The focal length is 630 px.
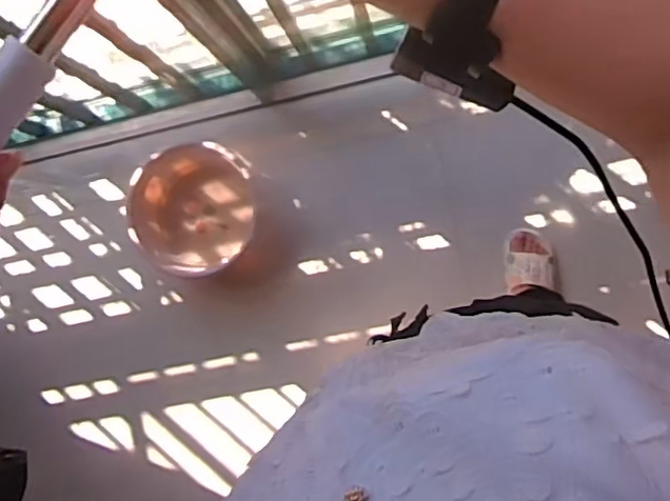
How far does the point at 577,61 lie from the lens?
280mm

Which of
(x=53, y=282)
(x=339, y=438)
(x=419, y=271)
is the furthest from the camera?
(x=53, y=282)

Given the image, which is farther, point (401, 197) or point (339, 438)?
point (401, 197)

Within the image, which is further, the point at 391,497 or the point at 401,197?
the point at 401,197

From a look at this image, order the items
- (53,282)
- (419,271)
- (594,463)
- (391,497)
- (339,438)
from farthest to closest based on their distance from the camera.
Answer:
(53,282) → (419,271) → (339,438) → (391,497) → (594,463)

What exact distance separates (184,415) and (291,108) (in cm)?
76.7

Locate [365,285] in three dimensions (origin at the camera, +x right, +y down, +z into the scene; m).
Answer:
(0.068, 0.080, 1.429)

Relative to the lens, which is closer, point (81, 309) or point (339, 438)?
point (339, 438)

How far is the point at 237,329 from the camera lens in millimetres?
1489

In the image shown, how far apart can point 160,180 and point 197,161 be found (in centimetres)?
9.5

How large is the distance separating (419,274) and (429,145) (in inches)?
11.27

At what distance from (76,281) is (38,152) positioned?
32.1cm

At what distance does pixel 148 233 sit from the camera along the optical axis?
143.7cm

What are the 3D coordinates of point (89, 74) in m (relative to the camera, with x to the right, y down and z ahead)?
(-0.482, -0.346, 1.233)

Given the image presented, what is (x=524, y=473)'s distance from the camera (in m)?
0.241

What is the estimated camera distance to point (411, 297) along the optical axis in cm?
140.4

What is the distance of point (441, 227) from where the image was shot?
4.570 ft

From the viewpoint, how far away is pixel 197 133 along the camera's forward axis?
152.8 centimetres

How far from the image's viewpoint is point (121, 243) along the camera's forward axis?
5.017ft

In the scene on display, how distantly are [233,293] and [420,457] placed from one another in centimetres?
122.0

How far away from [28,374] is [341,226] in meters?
0.885

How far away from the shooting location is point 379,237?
142.6cm

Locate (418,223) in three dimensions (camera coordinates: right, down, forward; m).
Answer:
(0.188, -0.060, 1.411)
